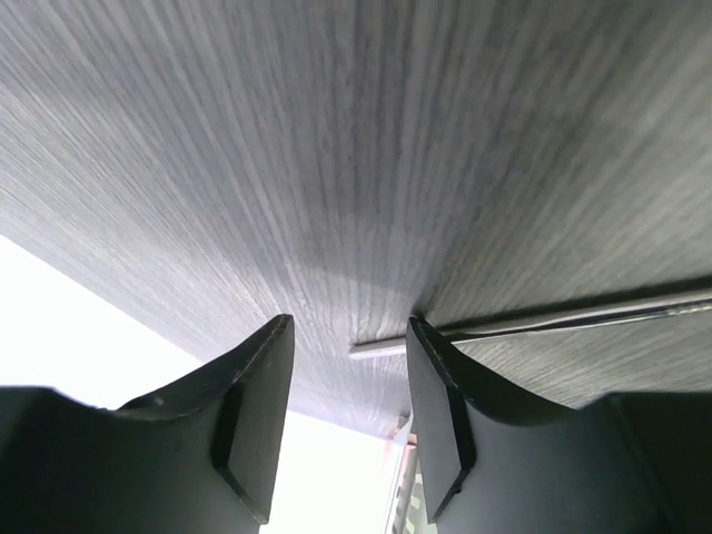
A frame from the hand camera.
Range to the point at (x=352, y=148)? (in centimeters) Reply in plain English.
In this image, the depth of the point at (x=352, y=148) is roughly 7.6 centimeters.

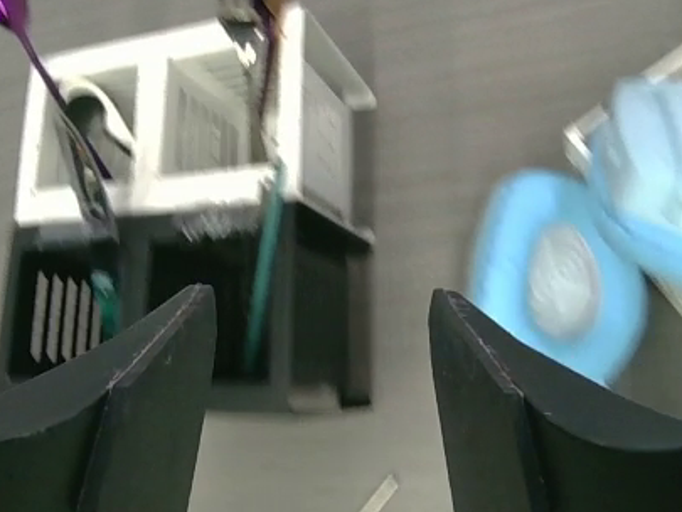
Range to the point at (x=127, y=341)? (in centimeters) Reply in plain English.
In this image, the depth of the point at (x=127, y=341) is roughly 10.7 centimeters.

